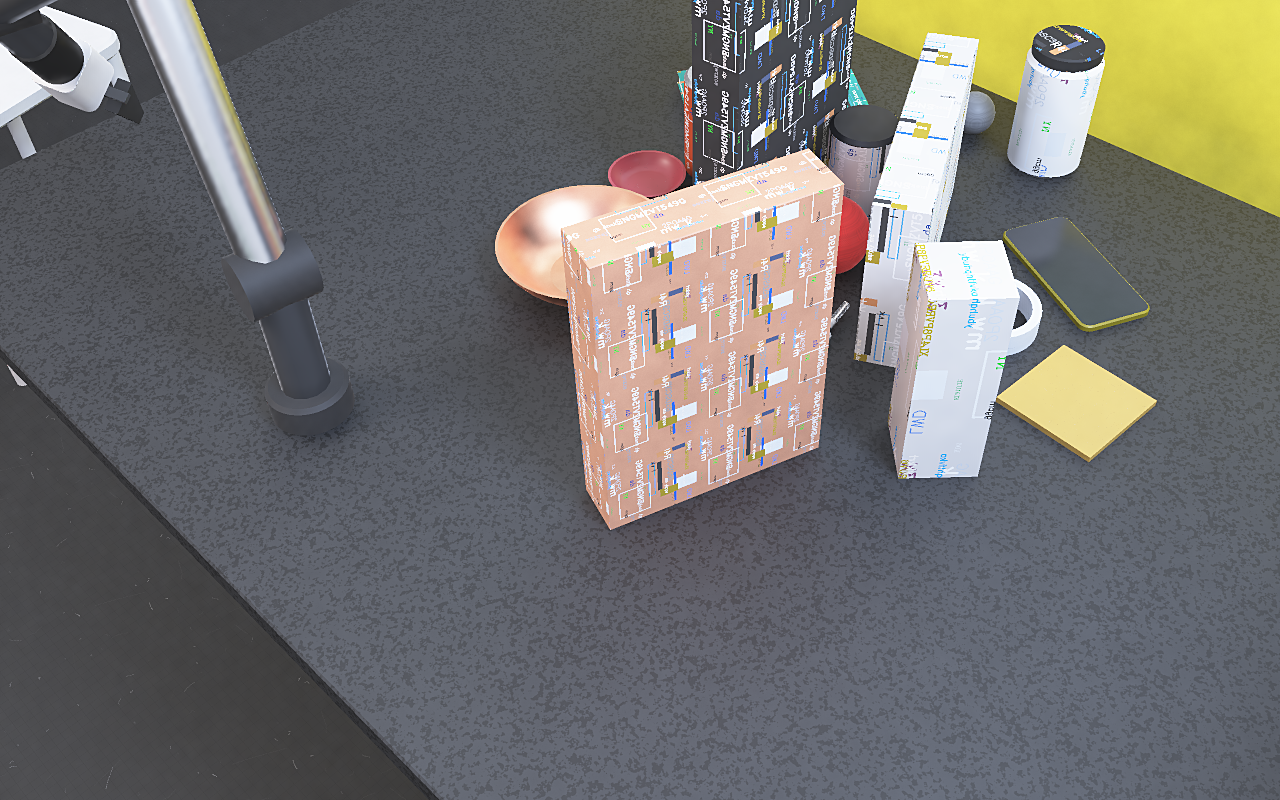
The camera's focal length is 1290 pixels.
closer to camera: the point at <137, 503> or the bowl at <647, 173>? Reply in plain English. Answer: It's the bowl at <647, 173>.
Compute the depth of the box at <950, 357> in camera coordinates. I need it in metres. Reply in plain English. Answer: 1.02 meters from the camera.
I want to know how far the ball at <978, 113> is from the camera. I need it in metres. Reply in plain English. Answer: Somewhere near 1.45 meters.
I'd like the distance from the camera to the point at <676, 55>. I need it in metres. Reply in plain English. Answer: I'd estimate 1.62 meters.
Depth of the point at <1206, 641> from the viewer? I need it in metres. Reply in plain English. Answer: It's about 1.00 meters away.
Which of the point at <858, 266> or the point at <609, 643> is the shorter distance from the camera? Reply in plain English. Answer: The point at <609, 643> is closer to the camera.
0.54 meters: is the point at <640, 247> farther than that from the camera? Write 1 for yes and 0 for no. Answer: 1
From where this photo was taken, how far away is the point at <287, 366>? I need it in metres. Reply in plain English. Answer: It's about 1.14 meters away.
